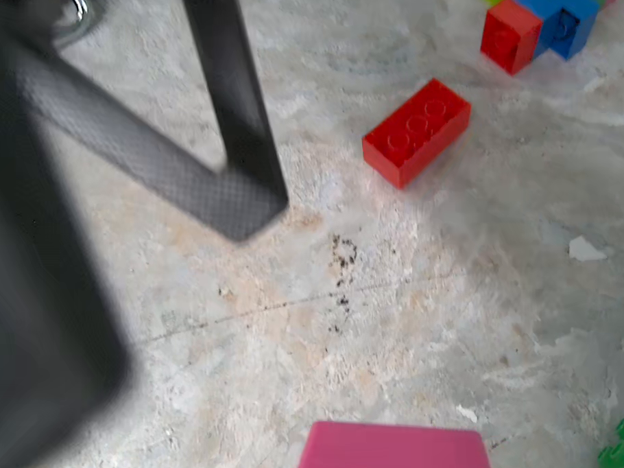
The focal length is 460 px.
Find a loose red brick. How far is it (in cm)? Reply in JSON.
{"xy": [417, 131], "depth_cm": 28.6}
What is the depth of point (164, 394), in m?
0.234
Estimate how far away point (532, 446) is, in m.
0.227
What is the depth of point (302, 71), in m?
0.328
